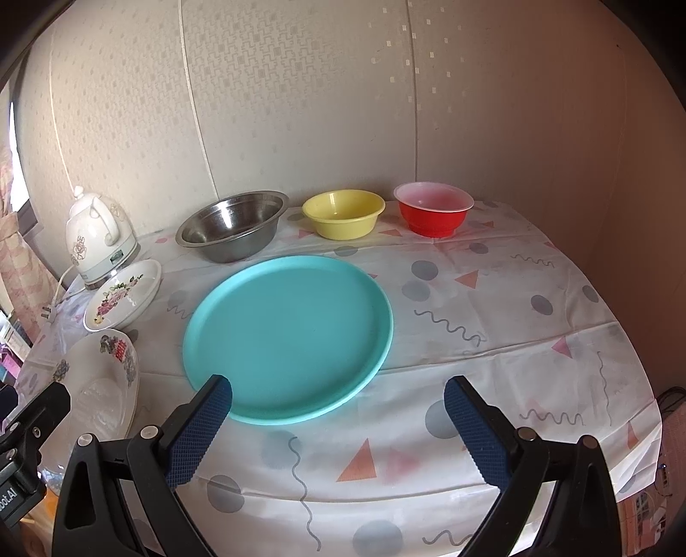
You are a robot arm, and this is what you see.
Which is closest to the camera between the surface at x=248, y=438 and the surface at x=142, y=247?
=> the surface at x=248, y=438
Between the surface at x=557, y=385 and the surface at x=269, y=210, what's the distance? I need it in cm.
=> 44 cm
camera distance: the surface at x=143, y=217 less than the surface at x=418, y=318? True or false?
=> false
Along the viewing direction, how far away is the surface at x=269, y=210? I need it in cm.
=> 39 cm
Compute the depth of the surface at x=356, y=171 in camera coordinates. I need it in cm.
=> 45 cm
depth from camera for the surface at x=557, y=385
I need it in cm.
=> 16 cm
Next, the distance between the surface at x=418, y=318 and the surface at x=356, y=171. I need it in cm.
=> 34 cm
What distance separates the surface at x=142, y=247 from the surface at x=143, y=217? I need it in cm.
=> 8 cm
